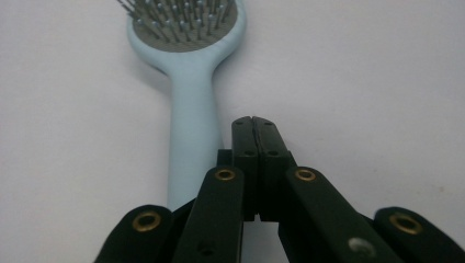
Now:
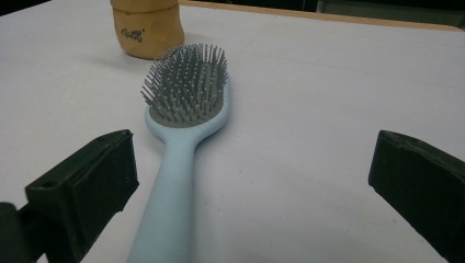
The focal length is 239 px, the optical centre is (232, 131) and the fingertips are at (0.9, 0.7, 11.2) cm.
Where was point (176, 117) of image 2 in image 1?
[177, 36]
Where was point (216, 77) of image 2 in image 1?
out of view
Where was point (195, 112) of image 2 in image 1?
[203, 25]
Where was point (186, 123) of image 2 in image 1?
[193, 43]
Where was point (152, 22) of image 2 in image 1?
out of view
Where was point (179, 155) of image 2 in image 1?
[193, 90]
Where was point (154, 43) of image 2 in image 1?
out of view
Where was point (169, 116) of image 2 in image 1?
[167, 35]
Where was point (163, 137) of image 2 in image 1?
[164, 66]
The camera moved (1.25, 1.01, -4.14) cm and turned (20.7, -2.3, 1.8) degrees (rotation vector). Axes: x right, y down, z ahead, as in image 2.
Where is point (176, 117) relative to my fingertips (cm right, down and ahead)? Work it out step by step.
In image 1: (177, 36)
Lens distortion: too large to triangulate
Estimated depth ≈ 17.9 cm
Right of the camera = (x - centre x) · depth / focal length = (176 - 232) · 17.9 / 239 = -4.2 cm
Down from the camera = (y - centre y) · depth / focal length = (117 - 131) · 17.9 / 239 = -1.0 cm
From the fingertips = (right, down, depth) - fingertips = (-4.2, -1.0, 17.9) - (0.9, 0.7, 11.2) = (-5.1, -1.7, 6.7) cm
Is that point where the fingertips would close? no
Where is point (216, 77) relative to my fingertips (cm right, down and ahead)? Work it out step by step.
In image 1: out of view, so can't triangulate
Estimated depth ≈ 21.1 cm
Right of the camera = (x - centre x) · depth / focal length = (216 - 232) · 21.1 / 239 = -1.4 cm
Down from the camera = (y - centre y) · depth / focal length = (77 - 131) · 21.1 / 239 = -4.8 cm
From the fingertips = (right, down, depth) - fingertips = (-1.4, -4.8, 21.1) - (0.9, 0.7, 11.2) = (-2.3, -5.5, 9.9) cm
Is that point where the fingertips would close? no
